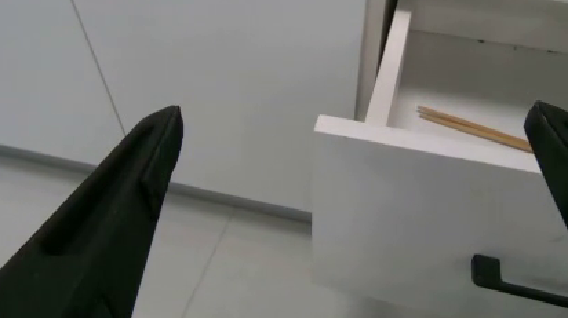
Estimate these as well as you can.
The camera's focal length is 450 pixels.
Distance of pixel (x=457, y=266) from the lens? (Unit: centimeters) 37.6cm
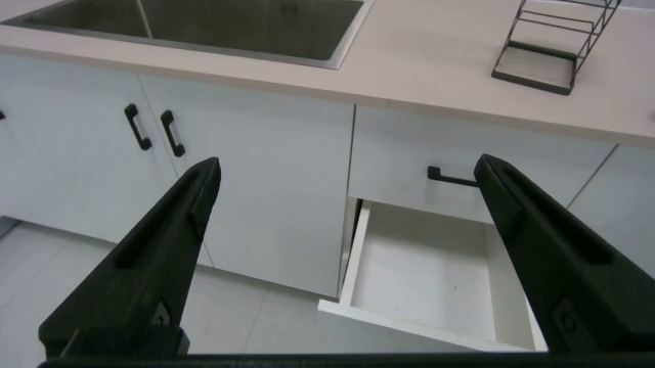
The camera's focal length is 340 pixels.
Distance of pixel (x=244, y=102) from the lens? (Unit: centimeters) 58.1cm
